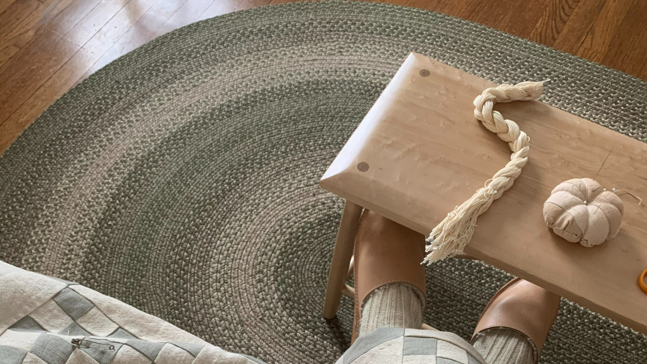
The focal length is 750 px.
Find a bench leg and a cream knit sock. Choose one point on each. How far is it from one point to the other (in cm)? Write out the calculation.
Bench leg: at (341, 258), depth ≈ 107.7 cm
Cream knit sock: at (392, 308), depth ≈ 102.8 cm
Gap in the image plane ≈ 9.3 cm
Depth gap = 107.7 − 102.8 = 4.9 cm
Straight-line distance = √(gap in the image plane² + depth gap²) = √(9.3² + 4.9²) = 10.5 cm
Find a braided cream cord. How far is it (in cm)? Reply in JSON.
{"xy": [495, 186], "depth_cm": 90.2}
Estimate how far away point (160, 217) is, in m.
1.29
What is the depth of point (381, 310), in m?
1.02
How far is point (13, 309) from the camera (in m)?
0.78
